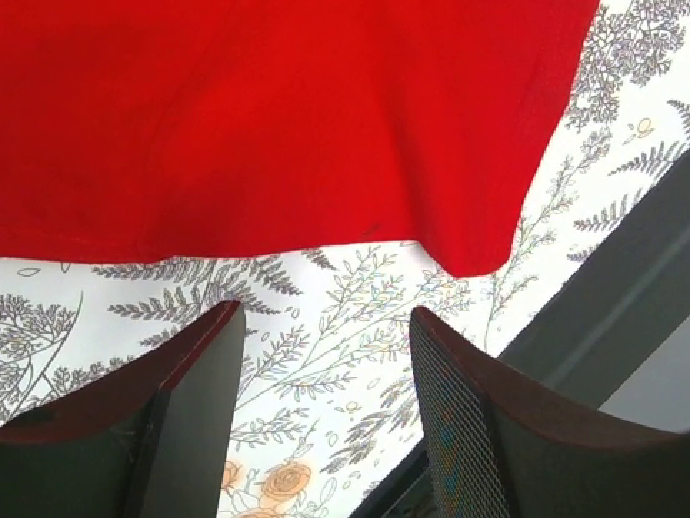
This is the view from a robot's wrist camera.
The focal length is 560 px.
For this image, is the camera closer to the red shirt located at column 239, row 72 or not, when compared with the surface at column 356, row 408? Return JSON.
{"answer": true}

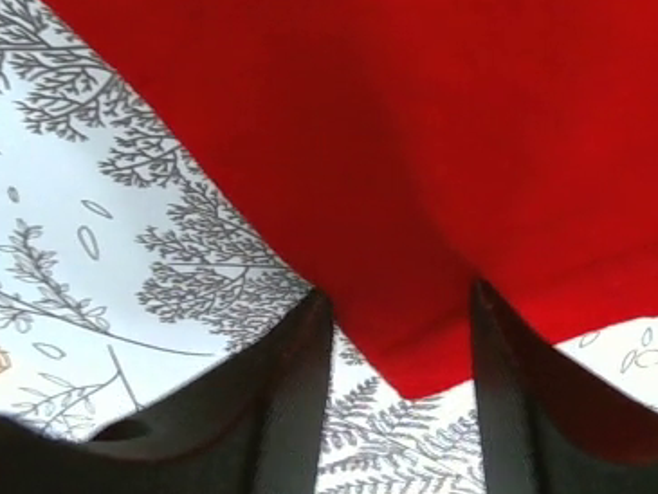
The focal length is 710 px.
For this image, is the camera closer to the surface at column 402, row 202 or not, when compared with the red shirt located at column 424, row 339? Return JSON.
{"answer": true}

